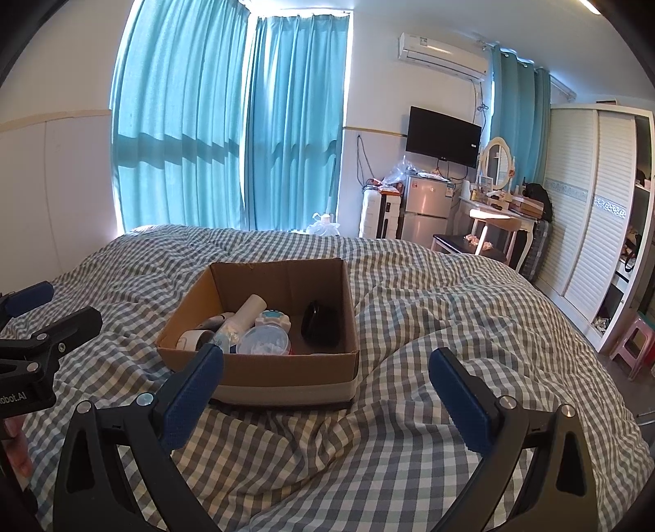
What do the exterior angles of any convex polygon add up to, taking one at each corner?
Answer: They always add up to 360 degrees.
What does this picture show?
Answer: It shows a bedroom seen from between gripper jaws, with an open box of small items on a checkered bedspread and furniture by the far wall.
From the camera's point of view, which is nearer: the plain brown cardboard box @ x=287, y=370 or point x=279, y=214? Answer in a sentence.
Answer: That's the plain brown cardboard box @ x=287, y=370.
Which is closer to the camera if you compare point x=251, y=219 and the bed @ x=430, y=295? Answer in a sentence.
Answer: That would be the bed @ x=430, y=295.
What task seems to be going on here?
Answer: Grippers seem to be putting items into a box or taking them out of it.
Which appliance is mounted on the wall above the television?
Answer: An air conditioner
